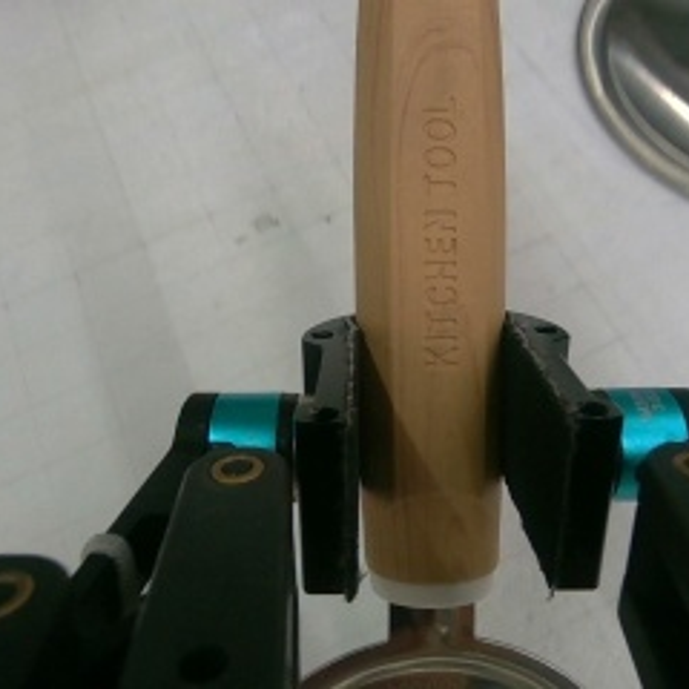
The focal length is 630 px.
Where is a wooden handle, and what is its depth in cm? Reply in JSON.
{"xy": [429, 96], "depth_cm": 8.9}
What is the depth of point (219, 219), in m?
0.207
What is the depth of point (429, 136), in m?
0.089
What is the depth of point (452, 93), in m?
0.089
